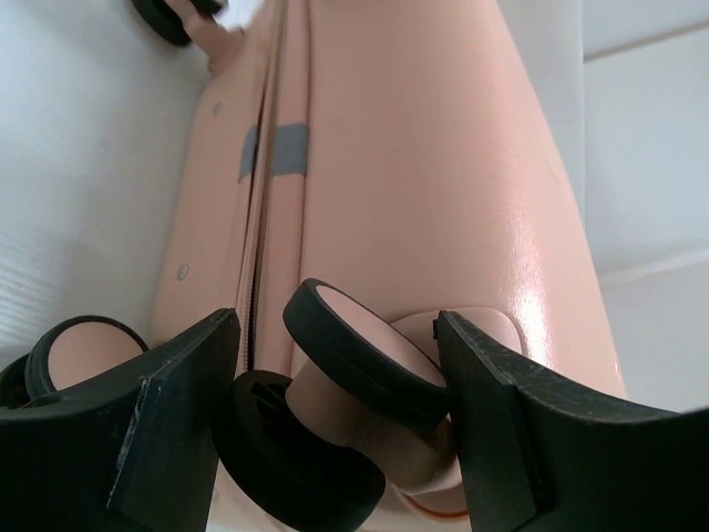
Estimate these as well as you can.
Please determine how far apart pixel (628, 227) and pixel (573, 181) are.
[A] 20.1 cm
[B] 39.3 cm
[A] 20.1 cm
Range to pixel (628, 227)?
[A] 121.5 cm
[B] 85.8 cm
[B] 85.8 cm
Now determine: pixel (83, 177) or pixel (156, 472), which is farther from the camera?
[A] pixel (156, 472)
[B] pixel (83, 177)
[B] pixel (83, 177)
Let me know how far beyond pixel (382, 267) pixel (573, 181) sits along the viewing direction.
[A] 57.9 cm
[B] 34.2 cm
[A] 57.9 cm
